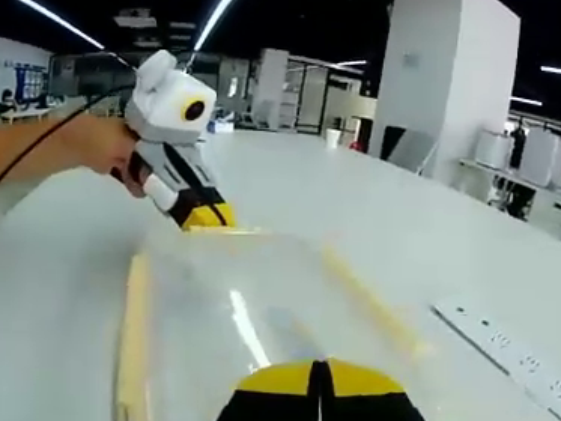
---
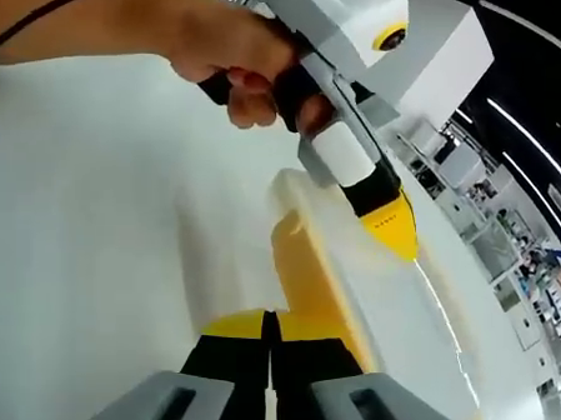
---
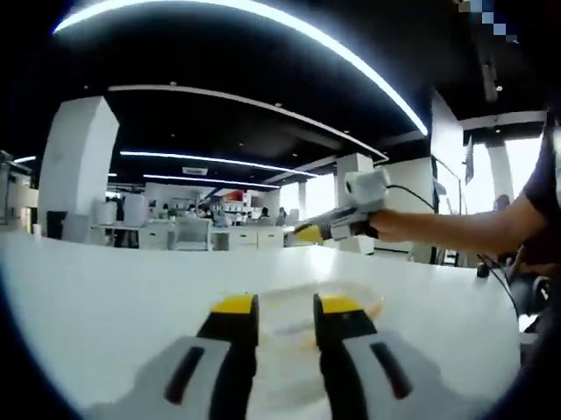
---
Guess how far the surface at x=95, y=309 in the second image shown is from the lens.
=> approx. 0.11 metres
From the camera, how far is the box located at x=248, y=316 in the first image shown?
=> approx. 0.28 metres
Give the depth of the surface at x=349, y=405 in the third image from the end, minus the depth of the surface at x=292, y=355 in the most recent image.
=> -0.13 metres
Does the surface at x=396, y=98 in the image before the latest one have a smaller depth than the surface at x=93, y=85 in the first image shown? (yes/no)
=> yes
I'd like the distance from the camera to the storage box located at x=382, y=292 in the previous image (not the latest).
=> approx. 0.28 metres
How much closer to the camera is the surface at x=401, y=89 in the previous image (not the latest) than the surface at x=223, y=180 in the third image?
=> 3.50 metres
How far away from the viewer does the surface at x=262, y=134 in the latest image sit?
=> approx. 3.89 metres
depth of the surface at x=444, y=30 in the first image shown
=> approx. 2.40 metres
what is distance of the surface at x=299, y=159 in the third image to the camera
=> approx. 5.46 metres
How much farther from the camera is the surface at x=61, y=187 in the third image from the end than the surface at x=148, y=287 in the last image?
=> 0.20 metres
